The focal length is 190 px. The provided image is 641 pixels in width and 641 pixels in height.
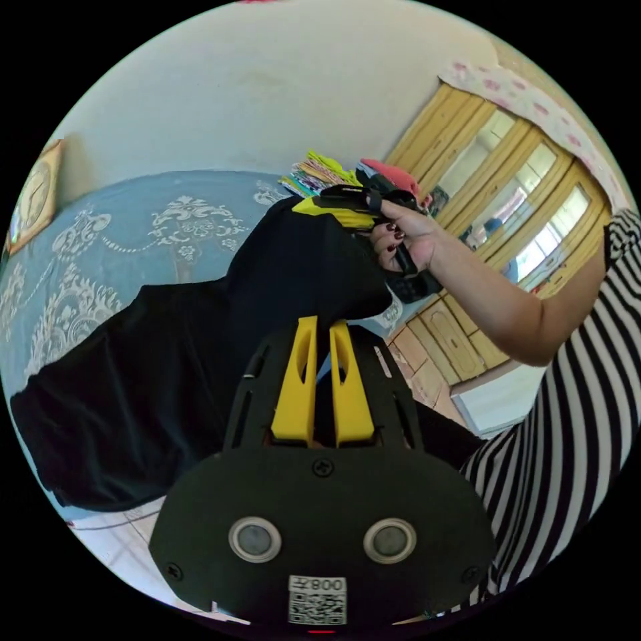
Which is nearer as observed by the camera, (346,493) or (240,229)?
(346,493)

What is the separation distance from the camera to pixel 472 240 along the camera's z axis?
4.362 feet

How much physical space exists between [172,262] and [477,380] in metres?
2.597

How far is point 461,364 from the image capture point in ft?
5.801

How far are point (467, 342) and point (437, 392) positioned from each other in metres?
0.624

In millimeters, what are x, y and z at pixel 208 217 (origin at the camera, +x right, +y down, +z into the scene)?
(-416, -400, 543)

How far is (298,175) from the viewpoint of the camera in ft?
2.809

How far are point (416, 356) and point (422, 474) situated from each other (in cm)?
209.1

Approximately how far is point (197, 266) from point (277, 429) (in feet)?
1.748

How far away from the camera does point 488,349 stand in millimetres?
1453

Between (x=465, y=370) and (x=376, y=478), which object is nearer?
(x=376, y=478)

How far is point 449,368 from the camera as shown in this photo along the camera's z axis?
1.897 meters

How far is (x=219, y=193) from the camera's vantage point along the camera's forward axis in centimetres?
64.6

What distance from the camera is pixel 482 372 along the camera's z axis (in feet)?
5.223

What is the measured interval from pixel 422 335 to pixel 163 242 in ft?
7.553

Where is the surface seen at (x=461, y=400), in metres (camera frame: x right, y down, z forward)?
(1.670, 0.878, 1.793)

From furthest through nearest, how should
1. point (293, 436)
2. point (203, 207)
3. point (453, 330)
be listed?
point (453, 330)
point (203, 207)
point (293, 436)

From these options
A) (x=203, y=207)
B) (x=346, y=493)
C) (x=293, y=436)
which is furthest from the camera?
(x=203, y=207)

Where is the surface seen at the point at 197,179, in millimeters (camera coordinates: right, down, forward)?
(-623, -729, 632)

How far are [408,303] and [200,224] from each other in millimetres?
906

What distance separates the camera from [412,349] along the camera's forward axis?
74.77 inches

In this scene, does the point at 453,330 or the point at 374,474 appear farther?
the point at 453,330

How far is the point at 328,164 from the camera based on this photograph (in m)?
0.781
